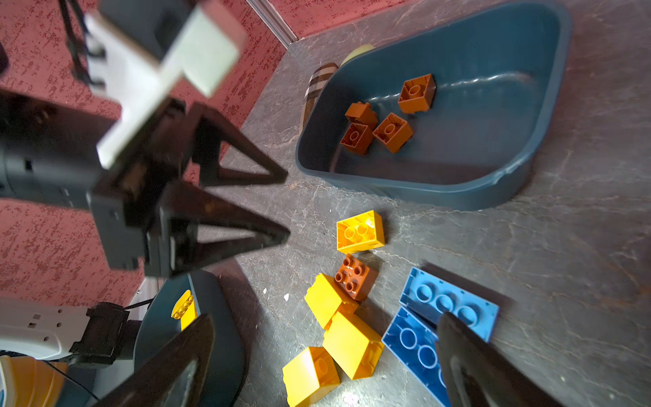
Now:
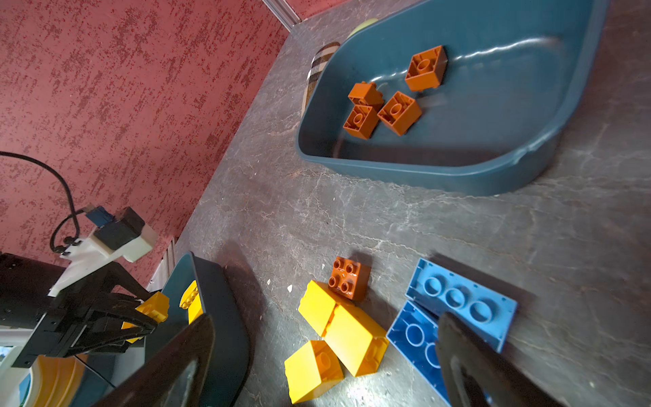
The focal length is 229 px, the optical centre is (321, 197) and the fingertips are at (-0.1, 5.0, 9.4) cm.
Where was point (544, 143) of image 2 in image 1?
[518, 167]
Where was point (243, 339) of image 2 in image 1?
[238, 348]
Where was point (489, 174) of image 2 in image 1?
[473, 192]
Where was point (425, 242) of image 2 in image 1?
[416, 252]
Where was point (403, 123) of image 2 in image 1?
[396, 142]
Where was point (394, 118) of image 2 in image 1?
[388, 137]
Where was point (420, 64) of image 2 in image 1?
[411, 90]
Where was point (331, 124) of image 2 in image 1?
[329, 140]
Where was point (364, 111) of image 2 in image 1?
[360, 129]
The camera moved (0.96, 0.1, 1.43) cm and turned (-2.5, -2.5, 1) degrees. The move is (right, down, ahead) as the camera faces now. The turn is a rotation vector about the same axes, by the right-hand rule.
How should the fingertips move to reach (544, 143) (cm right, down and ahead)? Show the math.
Match in image 1: (518, 167)
Lens distortion: small
With the camera's turn undone = (518, 167) rotated by (2.5, 2.5, -1) degrees = (537, 152)
Shift in y = 152 - 143 = 9 px, too small to triangulate
Depth ~ 11.6 cm
Right of the camera ~ 11.4 cm
Down from the camera ~ -2.5 cm
Offset = (right, down, depth) - fingertips = (11.4, -2.5, 11.6) - (-0.1, 5.0, 9.4) = (11.5, -7.5, 2.2) cm
Between the fingers? no
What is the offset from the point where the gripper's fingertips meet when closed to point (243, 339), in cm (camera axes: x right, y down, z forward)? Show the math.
Match in image 1: (238, 348)
Lens distortion: small
With the camera's turn undone = (238, 348) rotated by (2.5, 2.5, -1) degrees = (254, 333)
Shift in x = 254 - 243 = 11 px
Pixels from centre = 254 - 321 = -67 px
Depth = (focal length * move right - pixels from centre * move ahead) / shift = (229 * 0.96 - (-67) * 1.43) / 11 = (219.84 - (-95.81)) / 11 = 315.65 / 11 = 28.7 cm
Right of the camera ~ -9.8 cm
Down from the camera ~ 16.8 cm
Offset = (right, down, depth) - fingertips = (-9.8, 16.8, 28.7) - (-0.1, 5.0, 9.4) = (-9.7, 11.8, 19.3) cm
Between the fingers? no
